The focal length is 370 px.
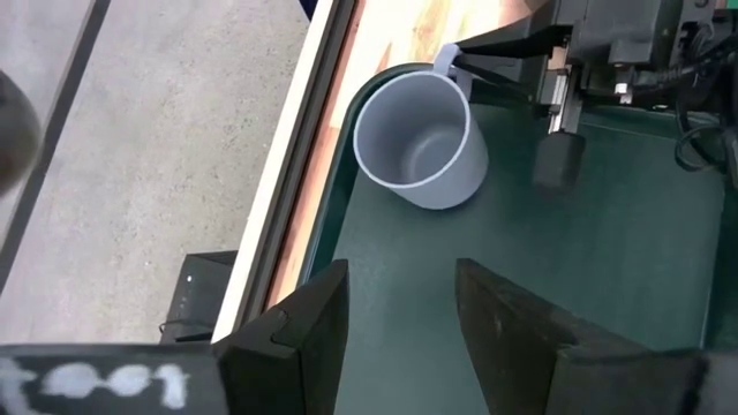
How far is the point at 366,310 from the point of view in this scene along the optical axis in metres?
0.347

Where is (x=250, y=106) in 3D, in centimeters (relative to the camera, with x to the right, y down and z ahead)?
(-45.6, -39.4, 140.2)

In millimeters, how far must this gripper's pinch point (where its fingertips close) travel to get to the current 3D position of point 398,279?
242

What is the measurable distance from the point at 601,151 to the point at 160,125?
1.577 m

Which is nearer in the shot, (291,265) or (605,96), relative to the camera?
(605,96)

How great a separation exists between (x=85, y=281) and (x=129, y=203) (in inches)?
13.44

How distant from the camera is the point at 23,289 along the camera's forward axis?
4.824 feet

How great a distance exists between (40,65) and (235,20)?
965 mm

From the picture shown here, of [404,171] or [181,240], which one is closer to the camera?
[404,171]

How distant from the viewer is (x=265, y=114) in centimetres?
138.2

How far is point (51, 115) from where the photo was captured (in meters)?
1.605

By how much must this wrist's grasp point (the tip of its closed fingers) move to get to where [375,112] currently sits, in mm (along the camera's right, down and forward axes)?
(-7, -97, 185)

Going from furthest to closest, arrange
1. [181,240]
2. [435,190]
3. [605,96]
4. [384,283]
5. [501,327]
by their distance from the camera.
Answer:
[181,240] → [384,283] → [435,190] → [605,96] → [501,327]

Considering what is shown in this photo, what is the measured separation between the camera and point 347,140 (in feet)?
1.199

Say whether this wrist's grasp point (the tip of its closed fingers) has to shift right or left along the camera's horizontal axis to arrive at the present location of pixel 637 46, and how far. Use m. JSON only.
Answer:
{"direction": "right", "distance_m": 0.123}

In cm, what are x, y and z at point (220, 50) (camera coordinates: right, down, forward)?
(-60.4, -64.4, 148.3)

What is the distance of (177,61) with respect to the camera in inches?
59.63

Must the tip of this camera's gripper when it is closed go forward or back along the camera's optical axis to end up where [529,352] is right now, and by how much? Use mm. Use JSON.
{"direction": "back", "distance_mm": 43}

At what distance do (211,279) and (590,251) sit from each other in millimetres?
692

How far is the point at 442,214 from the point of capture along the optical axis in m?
0.352

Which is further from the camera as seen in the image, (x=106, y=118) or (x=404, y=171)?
(x=106, y=118)

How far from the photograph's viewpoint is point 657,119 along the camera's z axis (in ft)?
1.058

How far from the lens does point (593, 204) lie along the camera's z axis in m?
0.328

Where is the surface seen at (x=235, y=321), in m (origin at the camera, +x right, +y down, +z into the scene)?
(-0.130, 0.105, 0.355)

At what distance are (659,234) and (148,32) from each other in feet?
6.232

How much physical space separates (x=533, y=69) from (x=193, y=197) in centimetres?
137.4

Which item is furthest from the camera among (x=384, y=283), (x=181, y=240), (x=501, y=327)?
(x=181, y=240)
